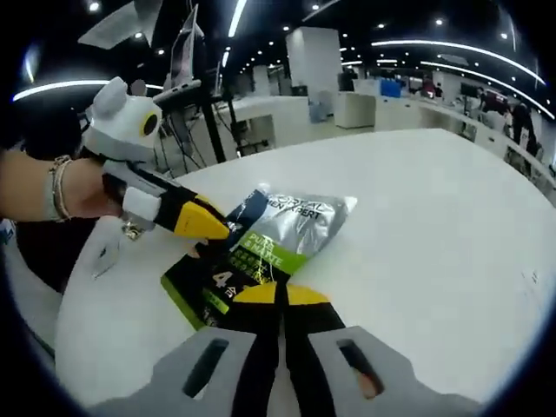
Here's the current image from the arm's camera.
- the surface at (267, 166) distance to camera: 12.0 in
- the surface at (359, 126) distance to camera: 114.9 in
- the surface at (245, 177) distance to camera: 11.0 in
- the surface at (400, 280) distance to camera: 4.9 in
